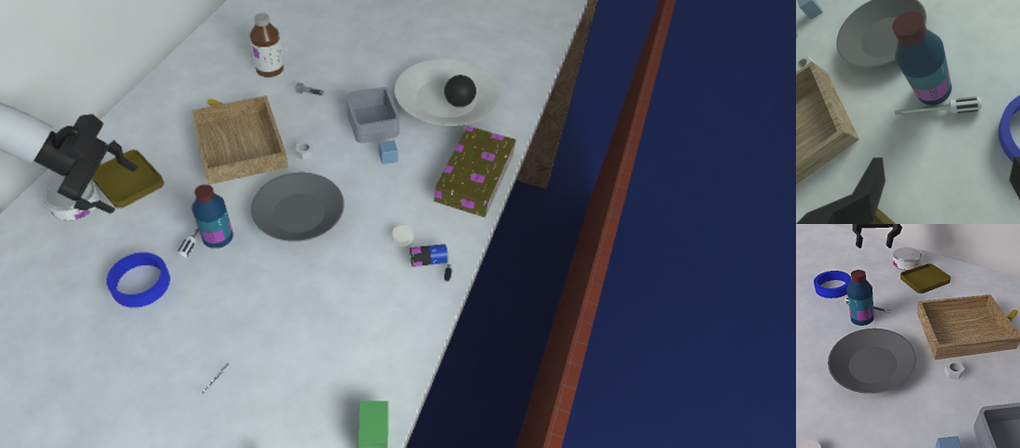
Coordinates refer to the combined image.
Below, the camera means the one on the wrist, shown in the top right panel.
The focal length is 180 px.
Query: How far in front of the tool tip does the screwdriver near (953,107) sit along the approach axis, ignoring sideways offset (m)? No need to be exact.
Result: approximately 0.13 m
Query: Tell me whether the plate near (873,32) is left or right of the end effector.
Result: left
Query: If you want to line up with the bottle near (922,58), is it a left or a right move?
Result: left
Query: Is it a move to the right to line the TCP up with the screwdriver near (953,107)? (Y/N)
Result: Y
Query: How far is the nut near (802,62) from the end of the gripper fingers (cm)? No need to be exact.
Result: approximately 36 cm
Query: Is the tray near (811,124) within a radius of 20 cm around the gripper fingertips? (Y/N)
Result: N
